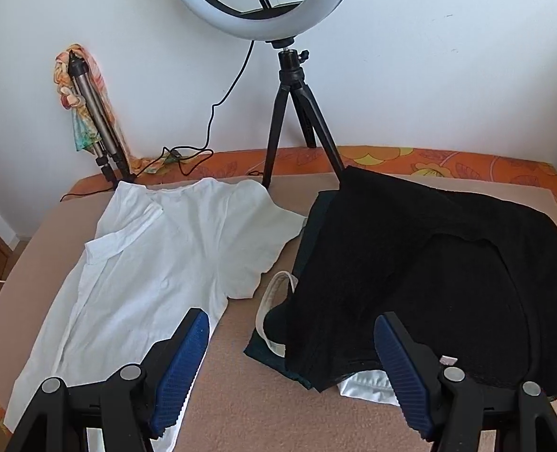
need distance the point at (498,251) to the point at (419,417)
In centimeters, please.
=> about 21.3cm
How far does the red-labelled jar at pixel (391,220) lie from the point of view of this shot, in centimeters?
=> No red-labelled jar in view, so I can't say.
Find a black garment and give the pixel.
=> (430,272)
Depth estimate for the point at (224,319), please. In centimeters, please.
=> about 32.2cm
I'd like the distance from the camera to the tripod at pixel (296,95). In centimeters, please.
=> about 37.3cm
